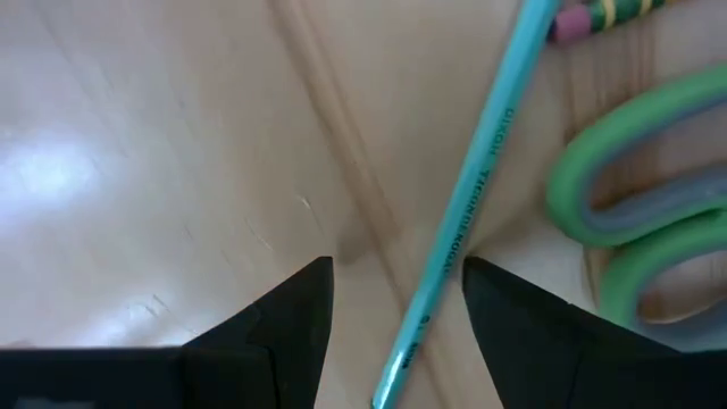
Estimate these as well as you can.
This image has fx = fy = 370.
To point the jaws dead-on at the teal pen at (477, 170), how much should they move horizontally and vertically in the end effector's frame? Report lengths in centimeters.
1.9 cm right and 3.2 cm up
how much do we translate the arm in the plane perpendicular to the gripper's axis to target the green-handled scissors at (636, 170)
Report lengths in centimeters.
5.7 cm right and 3.3 cm up
